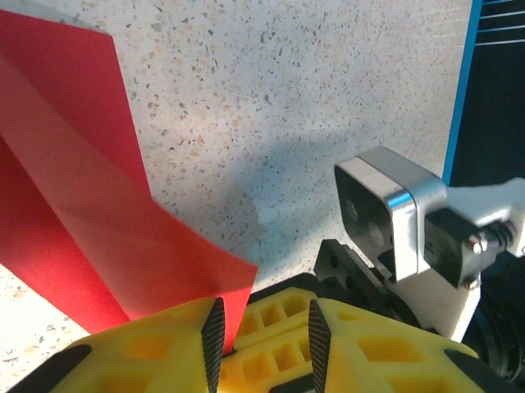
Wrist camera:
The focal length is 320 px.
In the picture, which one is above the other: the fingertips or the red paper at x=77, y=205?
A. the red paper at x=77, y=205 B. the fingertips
A. the red paper at x=77, y=205
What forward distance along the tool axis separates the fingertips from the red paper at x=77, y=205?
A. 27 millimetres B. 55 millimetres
A. 27 millimetres
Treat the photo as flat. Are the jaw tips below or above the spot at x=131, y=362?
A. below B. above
B. above
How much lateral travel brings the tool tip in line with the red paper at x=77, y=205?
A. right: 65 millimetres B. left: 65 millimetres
B. left: 65 millimetres
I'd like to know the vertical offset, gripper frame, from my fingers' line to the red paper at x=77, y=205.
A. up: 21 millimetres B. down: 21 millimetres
A. up: 21 millimetres
